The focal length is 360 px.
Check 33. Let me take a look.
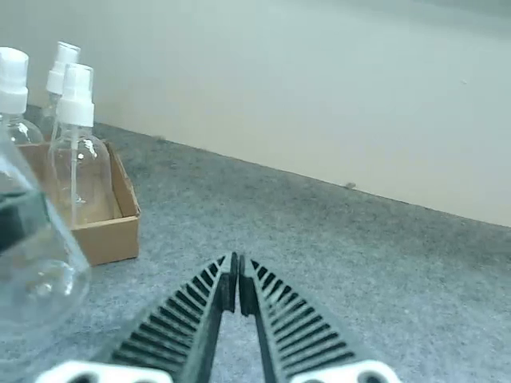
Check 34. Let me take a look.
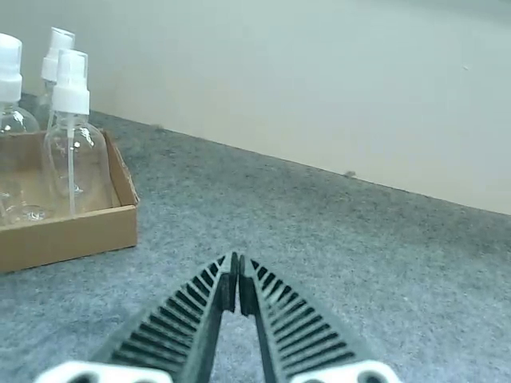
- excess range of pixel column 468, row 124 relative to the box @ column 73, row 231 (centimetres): 13.4
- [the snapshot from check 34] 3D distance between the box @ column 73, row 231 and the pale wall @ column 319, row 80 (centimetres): 30.2
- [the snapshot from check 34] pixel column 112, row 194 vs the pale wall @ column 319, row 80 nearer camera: pixel column 112, row 194
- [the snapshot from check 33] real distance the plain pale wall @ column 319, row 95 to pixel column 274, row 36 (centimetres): 8.5
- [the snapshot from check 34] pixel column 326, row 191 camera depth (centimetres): 42.4
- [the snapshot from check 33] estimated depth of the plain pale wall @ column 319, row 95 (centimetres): 42.7
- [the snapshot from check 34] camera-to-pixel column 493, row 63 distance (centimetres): 36.8
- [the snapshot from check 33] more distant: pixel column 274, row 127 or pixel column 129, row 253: pixel column 274, row 127
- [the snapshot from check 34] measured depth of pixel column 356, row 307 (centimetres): 28.1
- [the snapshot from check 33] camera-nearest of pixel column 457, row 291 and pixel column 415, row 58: pixel column 457, row 291
